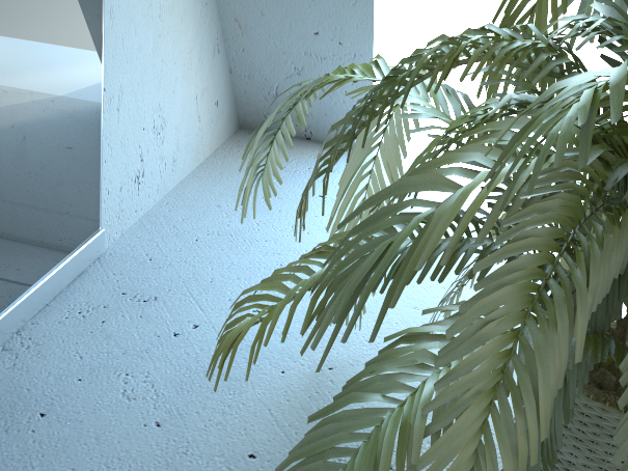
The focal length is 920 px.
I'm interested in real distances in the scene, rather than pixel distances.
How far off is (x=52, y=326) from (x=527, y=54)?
1.03m

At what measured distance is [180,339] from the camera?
5.59 ft

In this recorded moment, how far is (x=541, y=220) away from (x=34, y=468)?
2.75 ft

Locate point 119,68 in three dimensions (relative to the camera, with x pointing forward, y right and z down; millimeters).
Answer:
(1899, -403, -346)

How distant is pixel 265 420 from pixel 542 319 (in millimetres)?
730

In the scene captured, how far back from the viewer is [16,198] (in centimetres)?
157

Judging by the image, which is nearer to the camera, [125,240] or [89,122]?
[89,122]

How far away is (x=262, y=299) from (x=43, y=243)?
2.38 ft

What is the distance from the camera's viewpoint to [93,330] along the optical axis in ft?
5.56

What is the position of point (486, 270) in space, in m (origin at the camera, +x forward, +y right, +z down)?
(1.09, 0.20, 0.04)

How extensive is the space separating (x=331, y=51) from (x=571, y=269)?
5.53ft

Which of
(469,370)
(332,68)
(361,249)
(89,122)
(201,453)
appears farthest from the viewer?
(332,68)

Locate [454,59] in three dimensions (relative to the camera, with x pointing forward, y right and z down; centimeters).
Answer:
(104, 15, -19)

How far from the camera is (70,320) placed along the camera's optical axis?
1.72 m

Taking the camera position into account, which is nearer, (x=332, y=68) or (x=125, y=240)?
(x=125, y=240)

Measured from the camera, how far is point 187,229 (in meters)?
2.16

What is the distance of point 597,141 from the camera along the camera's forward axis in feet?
3.69

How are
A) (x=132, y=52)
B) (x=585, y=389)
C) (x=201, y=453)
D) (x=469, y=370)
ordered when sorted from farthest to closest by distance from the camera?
1. (x=132, y=52)
2. (x=201, y=453)
3. (x=585, y=389)
4. (x=469, y=370)

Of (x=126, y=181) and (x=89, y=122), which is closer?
(x=89, y=122)

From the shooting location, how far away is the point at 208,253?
205 centimetres

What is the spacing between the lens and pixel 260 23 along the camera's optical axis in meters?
2.46

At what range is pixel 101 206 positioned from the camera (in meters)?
1.94

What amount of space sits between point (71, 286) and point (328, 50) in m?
1.03
